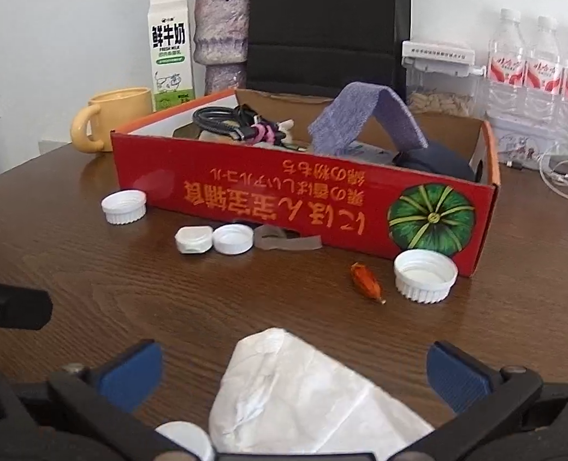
Operator: Is it the point at x=64, y=347 or the point at x=14, y=312 that's farther from the camera? Format: JSON
Robot: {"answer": "point at x=64, y=347"}
Operator: What distance is the point at x=442, y=323 from the camera at in m? Format: JSON
Robot: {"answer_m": 0.226}
Operator: Give the 3D distance separating the point at x=392, y=102 and the point at x=64, y=347. Measure in m. Format: JSON
Robot: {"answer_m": 0.272}
Operator: farther from camera: the point at x=459, y=168 or the point at x=91, y=158? Format: JSON
Robot: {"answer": "point at x=91, y=158"}
Operator: how far is it the point at x=91, y=158 to the point at x=482, y=146
Measure in m. Format: JSON
Robot: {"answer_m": 0.483}
Operator: The point at x=392, y=102 is how far from the camera in m? Format: JSON
Robot: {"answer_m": 0.279}
Operator: Give me the depth of the point at x=482, y=146. Measure in m. Format: JSON
Robot: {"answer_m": 0.364}
